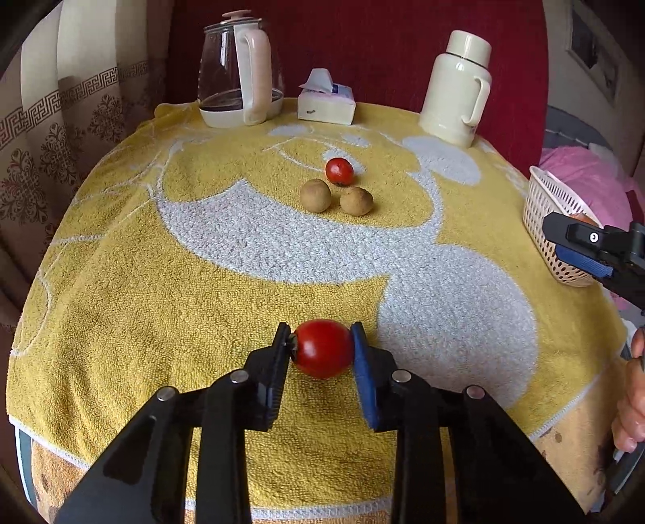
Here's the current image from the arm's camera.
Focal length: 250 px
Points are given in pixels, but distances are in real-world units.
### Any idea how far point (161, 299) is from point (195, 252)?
About 4.5 cm

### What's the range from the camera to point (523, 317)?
About 15.4 cm

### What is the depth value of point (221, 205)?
About 20.6 cm

